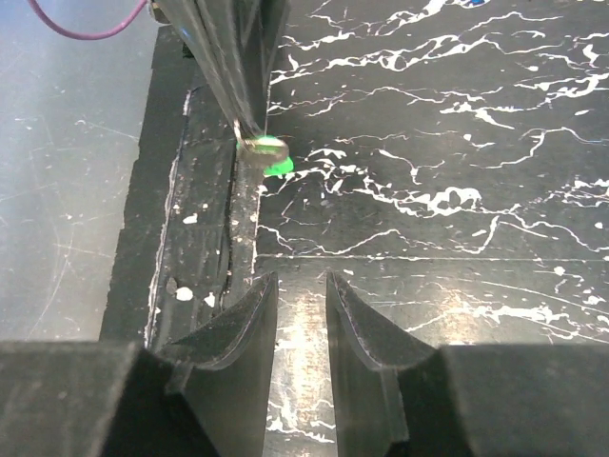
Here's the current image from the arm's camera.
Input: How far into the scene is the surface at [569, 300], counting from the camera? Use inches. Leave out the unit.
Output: 11.1
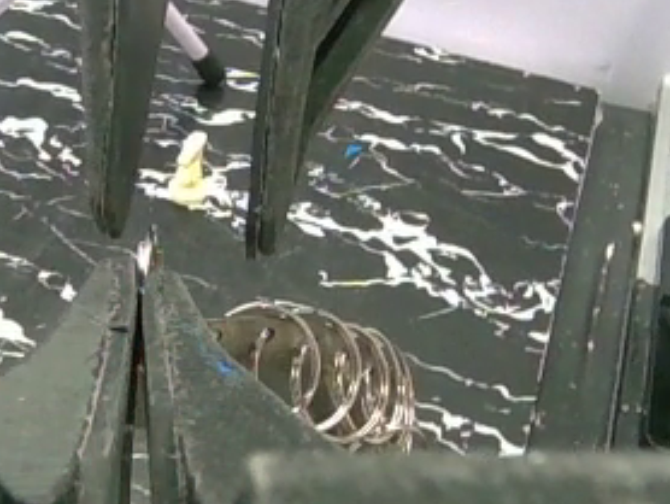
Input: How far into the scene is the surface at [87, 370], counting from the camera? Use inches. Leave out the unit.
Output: 3.8
